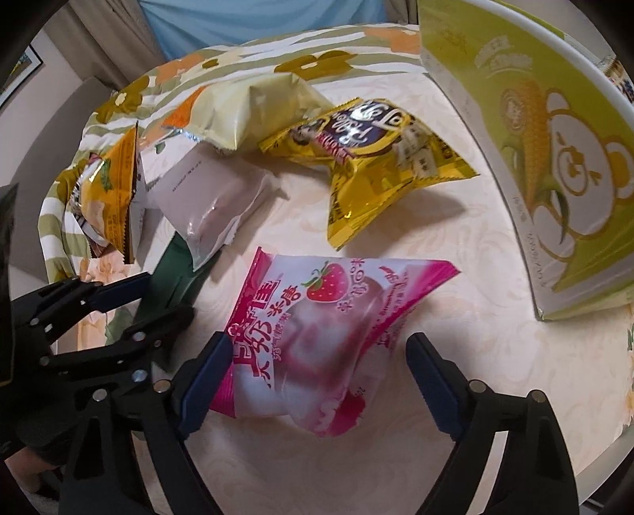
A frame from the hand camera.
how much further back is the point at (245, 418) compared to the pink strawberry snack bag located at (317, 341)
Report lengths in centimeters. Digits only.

2.8

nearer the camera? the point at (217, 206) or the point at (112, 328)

point at (217, 206)

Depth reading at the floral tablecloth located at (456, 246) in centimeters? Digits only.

12.8

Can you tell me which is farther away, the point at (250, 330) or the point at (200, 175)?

point at (200, 175)

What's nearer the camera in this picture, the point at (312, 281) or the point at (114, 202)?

point at (312, 281)

